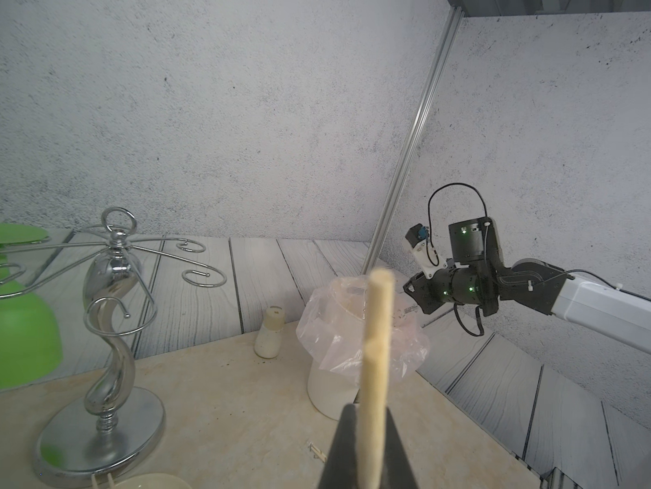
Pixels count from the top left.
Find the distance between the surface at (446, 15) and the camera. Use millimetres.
788

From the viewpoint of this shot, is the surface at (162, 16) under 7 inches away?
No.

